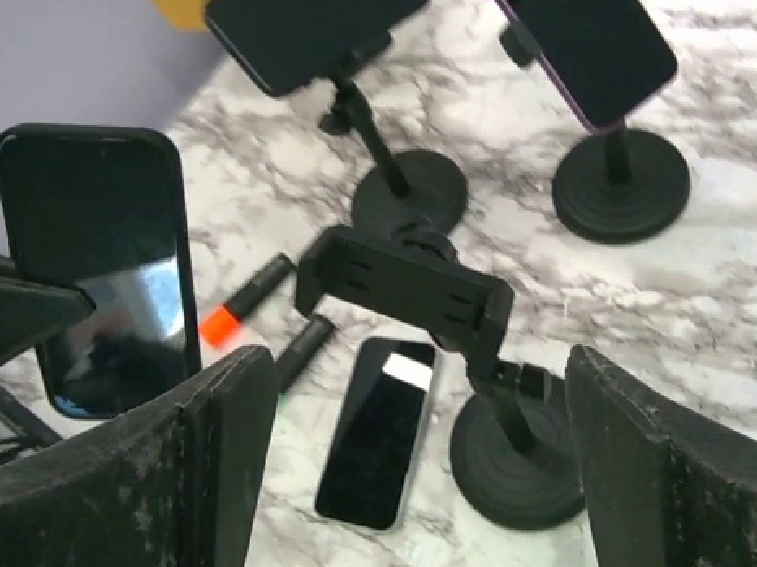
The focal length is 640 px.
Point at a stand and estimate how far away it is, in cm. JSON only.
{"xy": [514, 470], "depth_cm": 44.1}
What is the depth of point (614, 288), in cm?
49.9
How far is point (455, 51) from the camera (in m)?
0.68
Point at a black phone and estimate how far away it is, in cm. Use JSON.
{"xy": [91, 195], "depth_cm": 27.8}
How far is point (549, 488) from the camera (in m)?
0.43
